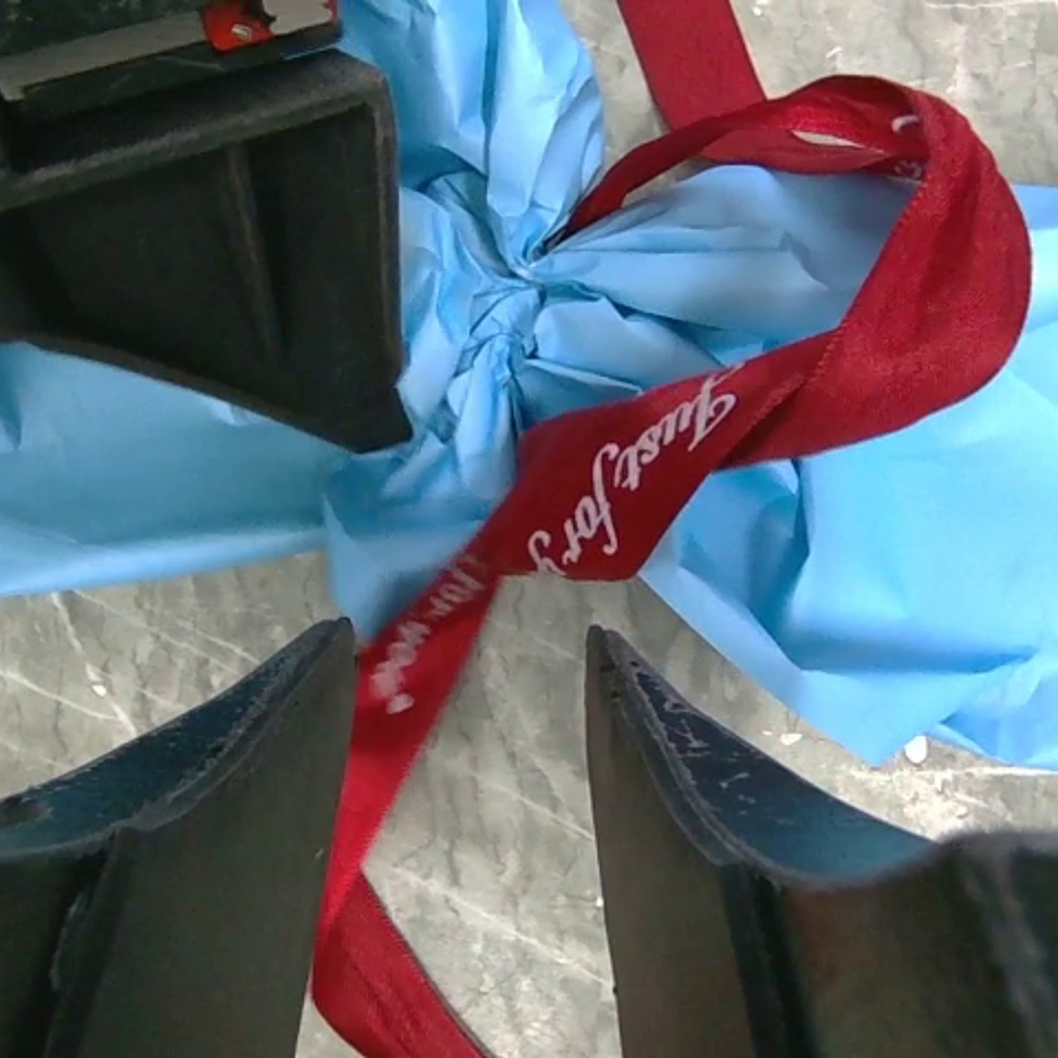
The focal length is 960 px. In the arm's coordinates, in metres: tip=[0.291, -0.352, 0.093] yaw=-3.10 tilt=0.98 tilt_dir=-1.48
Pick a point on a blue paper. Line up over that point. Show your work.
Blue paper: pixel (1026, 583)
Where the gripper would land: (504, 638)
Offset right in the image ~ 0.109 m
Offset up in the image ~ 0.013 m
Image right, in the arm's axes = (cos(yaw), sin(yaw)) = (cos(-3.10), sin(-3.10)) = (-0.999, -0.042)
Image up, in the arm's axes = (-sin(yaw), cos(yaw)) = (0.042, -0.999)
Move = offset right * image right + offset up * image up = 0.109 * (-0.999, -0.042) + 0.013 * (0.042, -0.999) = (-0.108, -0.018) m
New position = tip + move = (0.291, -0.352) + (-0.108, -0.018) = (0.183, -0.370) m
Distance to move = sqrt((-0.108)**2 + (-0.018)**2) = 0.109 m
Lined up to begin with (within 0.02 m)? 0.109 >= 0.02, so no
